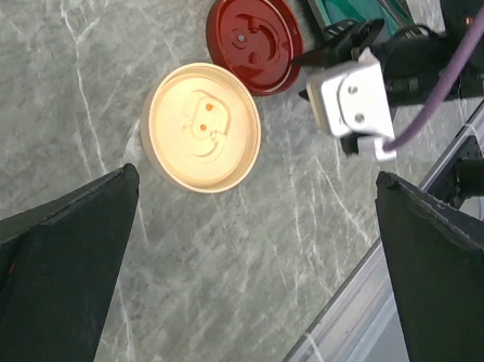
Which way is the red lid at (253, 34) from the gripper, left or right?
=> left
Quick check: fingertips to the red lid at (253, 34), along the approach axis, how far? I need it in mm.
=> 284 mm
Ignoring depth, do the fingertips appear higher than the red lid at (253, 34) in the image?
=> no
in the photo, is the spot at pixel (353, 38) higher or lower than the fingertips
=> higher
